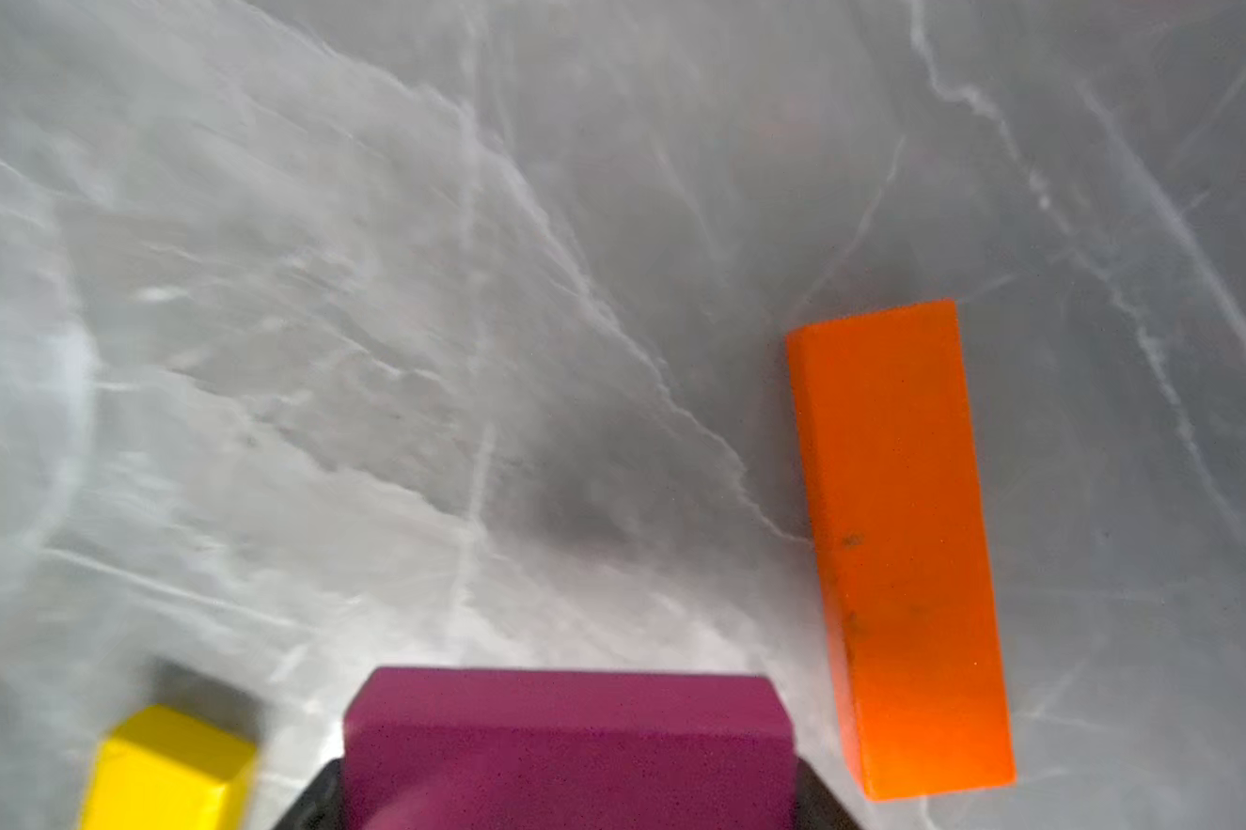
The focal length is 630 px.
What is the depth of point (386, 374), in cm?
14.3
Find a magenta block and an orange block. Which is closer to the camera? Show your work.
Magenta block: at (559, 797), depth ≈ 8.5 cm
Orange block: at (878, 367), depth ≈ 12.2 cm
Depths: 8.5 < 12.2
Closer: magenta block
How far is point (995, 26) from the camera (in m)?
0.13
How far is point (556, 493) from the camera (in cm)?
14.1
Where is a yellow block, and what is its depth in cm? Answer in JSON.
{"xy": [176, 774], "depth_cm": 13.7}
